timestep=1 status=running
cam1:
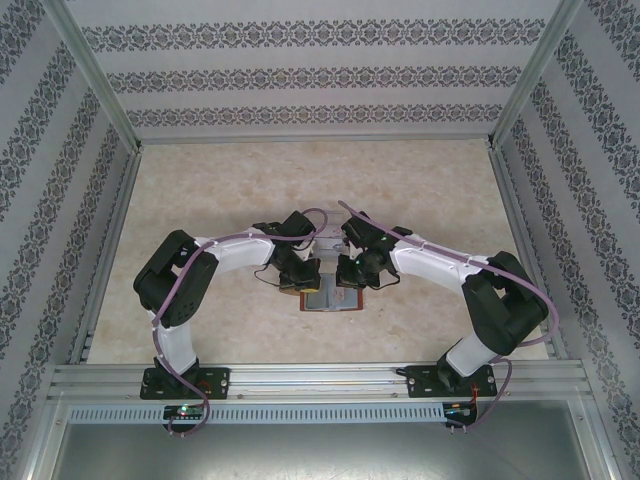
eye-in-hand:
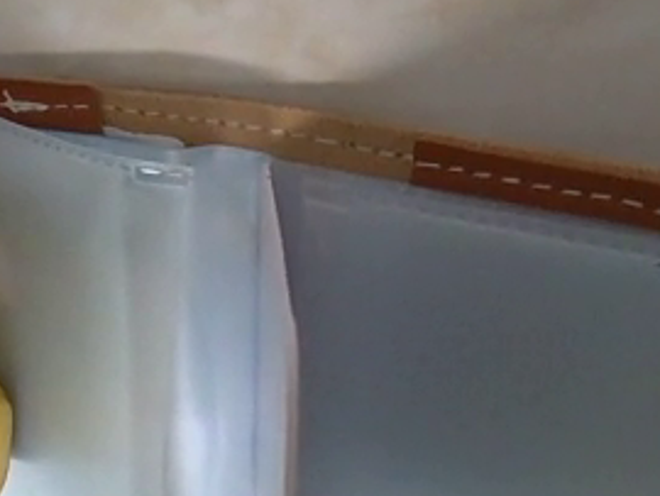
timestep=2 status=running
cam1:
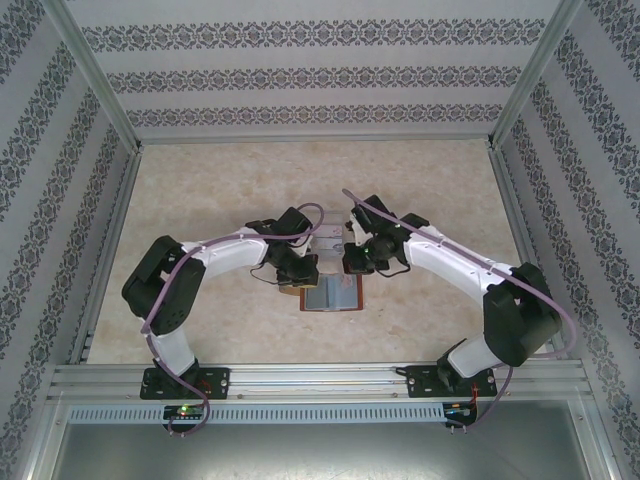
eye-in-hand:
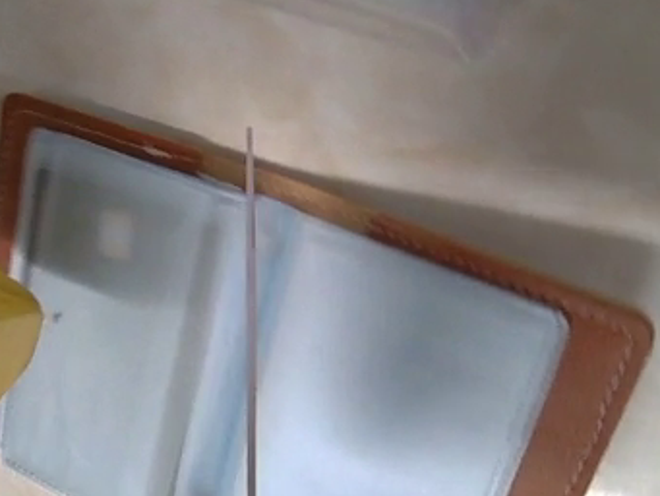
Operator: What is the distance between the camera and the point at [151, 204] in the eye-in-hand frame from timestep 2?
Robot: 17.3cm
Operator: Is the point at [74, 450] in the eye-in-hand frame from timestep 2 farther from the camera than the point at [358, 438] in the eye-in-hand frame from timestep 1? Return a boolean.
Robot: true
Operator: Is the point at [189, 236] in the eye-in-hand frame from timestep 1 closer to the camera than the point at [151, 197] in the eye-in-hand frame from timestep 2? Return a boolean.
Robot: true
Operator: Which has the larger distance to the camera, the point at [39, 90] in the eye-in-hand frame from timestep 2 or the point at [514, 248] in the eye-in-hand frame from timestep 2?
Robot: the point at [39, 90] in the eye-in-hand frame from timestep 2
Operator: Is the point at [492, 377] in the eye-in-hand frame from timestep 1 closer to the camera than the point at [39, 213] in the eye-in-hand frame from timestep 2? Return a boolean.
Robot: true
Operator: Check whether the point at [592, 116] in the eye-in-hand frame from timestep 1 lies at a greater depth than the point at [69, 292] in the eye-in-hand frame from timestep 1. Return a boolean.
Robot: false
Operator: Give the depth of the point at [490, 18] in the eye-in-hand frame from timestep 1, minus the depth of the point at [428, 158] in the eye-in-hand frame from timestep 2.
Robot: -5.8cm
